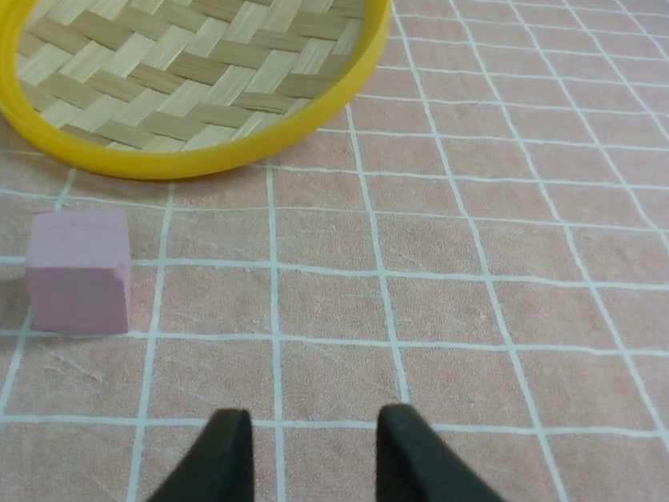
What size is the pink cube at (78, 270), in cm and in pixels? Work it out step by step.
Real span ≈ 4.7 cm
Endpoints: (78, 210), (78, 334)
Span in pixels = 334 − 210 = 124 px
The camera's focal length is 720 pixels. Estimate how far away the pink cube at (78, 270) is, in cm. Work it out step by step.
Depth = focal length × real span ÷ span in pixels = 720 × 4.7 ÷ 124 = 27.3 cm
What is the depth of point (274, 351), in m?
0.28
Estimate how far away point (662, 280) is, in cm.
33.3
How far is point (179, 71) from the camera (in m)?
0.40
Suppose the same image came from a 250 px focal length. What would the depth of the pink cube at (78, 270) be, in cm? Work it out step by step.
Depth = focal length × real span ÷ span in pixels = 250 × 4.7 ÷ 124 = 9.5 cm
